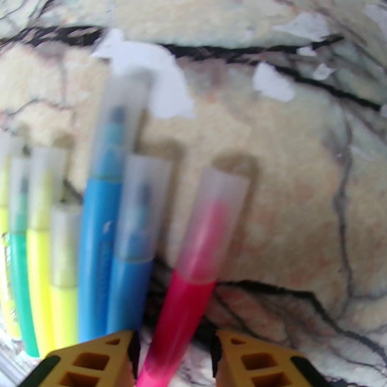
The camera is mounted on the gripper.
> Work out how far the point at 256,92 is from the slim pink plastic marker at 189,299. In centimetres, please. Number only.
7.2
> distance from camera to the slim pink plastic marker at 189,299 in centimetres? Number only.
7.9
> please estimate depth for the point at 164,162
In centimetres, please. Number only.
8.0
> For this image, determine the depth of the point at 203,134. In centimetres, please. Number only.
8.4
> Which is farther out, the point at 91,325 or the point at 318,19?
point at 91,325
> How far does the point at 145,267 lie from the point of view of this shot in centimetres? Number only.
8.6
